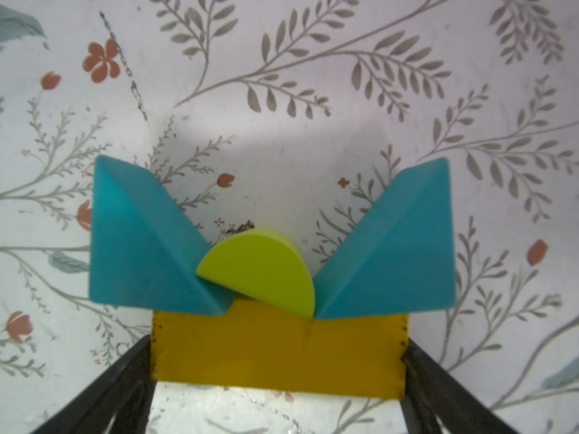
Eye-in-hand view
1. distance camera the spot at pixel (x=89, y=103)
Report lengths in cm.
roughly 9.6 centimetres
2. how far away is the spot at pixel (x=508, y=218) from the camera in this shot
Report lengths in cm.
roughly 10.2 centimetres
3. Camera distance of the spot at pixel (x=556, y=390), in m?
roughly 0.104 metres
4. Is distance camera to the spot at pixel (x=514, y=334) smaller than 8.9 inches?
yep
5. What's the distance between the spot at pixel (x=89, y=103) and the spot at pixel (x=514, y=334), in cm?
roughly 19.4 centimetres
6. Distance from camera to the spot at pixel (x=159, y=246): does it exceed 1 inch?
yep
